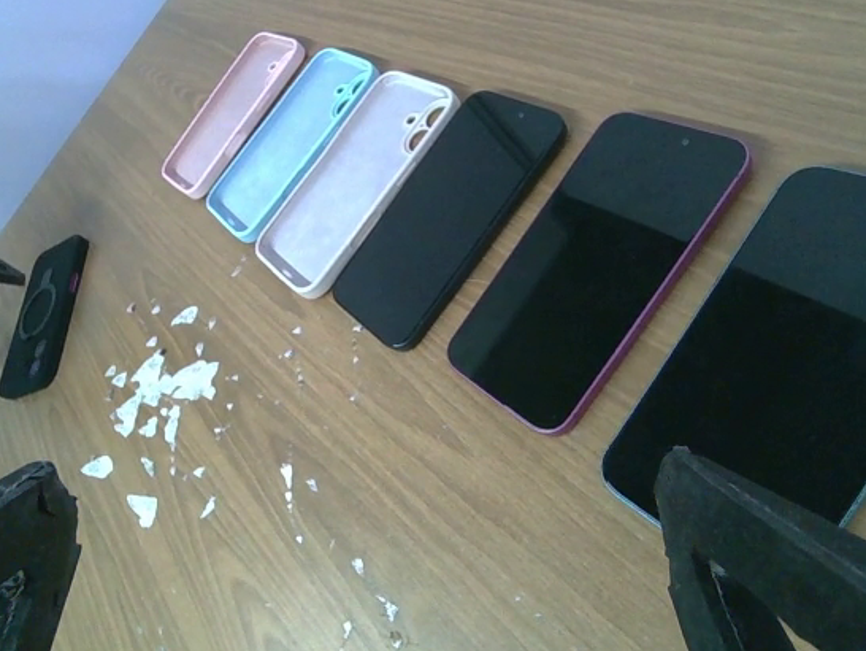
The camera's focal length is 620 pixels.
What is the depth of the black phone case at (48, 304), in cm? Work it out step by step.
Actual span ≈ 15.2 cm
Opposite edges: (23, 396), (67, 239)
Span in pixels = √((67 - 23)² + (396 - 239)²) = 163 px
Depth = focal length × actual span / span in pixels = 620 × 15.2 / 163 = 57.8 cm
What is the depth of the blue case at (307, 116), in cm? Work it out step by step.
Actual span ≈ 15.2 cm
Opposite edges: (225, 225), (353, 56)
Span in pixels = √((353 - 225)² + (225 - 56)²) = 212 px
Depth = focal length × actual span / span in pixels = 620 × 15.2 / 212 = 44.5 cm
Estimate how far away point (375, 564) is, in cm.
28.0
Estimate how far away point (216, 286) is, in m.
0.438
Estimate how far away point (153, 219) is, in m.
0.530
